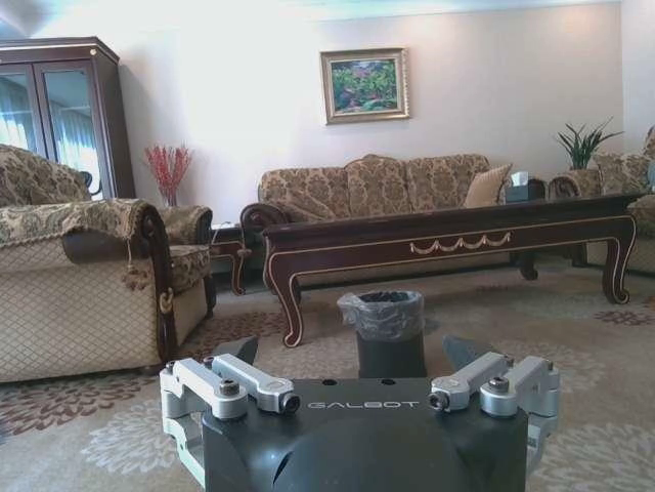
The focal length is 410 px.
depth of the point at 115,31 relative to the point at 339,256, how much more
Give it in meters.
1.81m.

When you look at this picture and think about how far things are from the camera, which would you say is nearer, the point at 63,390 or the point at 87,50?
The point at 63,390.

Figure out whether the point at 549,264 or the point at 504,16 is nearer the camera.
The point at 549,264.

Please determine how far apart the point at 115,31 and the point at 254,145 are. Give it in meters.
1.55m.

How far back from the lens is the point at 254,145, in meters?
3.70m.

How long would a straight line from the point at 63,390 to the point at 339,256 be, in meters?
1.15m.

